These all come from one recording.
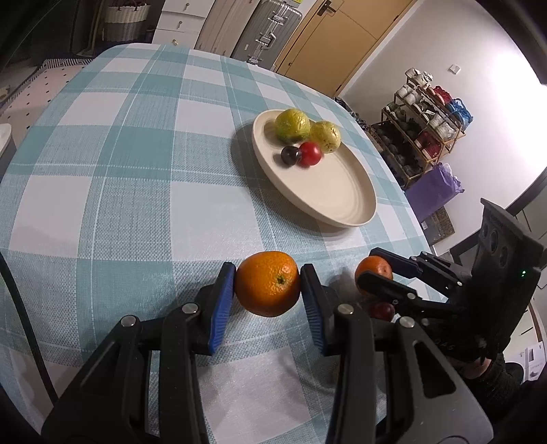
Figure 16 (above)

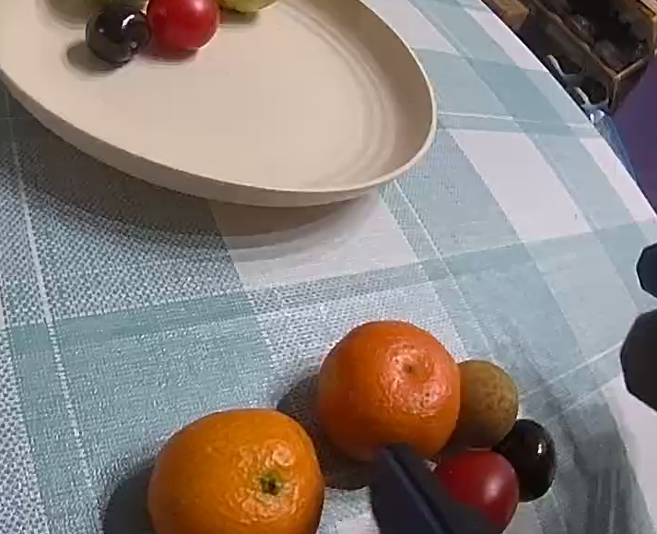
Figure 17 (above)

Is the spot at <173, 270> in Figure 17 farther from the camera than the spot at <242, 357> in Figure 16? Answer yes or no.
yes
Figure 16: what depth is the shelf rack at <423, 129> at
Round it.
125 centimetres
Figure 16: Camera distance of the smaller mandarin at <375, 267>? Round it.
17 centimetres
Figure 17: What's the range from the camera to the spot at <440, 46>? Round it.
36 centimetres
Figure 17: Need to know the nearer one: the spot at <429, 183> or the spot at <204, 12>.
the spot at <204, 12>
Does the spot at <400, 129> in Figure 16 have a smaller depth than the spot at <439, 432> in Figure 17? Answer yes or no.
no
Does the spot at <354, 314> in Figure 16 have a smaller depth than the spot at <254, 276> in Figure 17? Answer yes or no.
yes
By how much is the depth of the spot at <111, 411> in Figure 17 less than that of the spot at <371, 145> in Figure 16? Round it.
37 centimetres
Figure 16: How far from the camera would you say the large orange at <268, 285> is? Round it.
11 centimetres
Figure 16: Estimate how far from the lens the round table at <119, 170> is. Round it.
15 centimetres
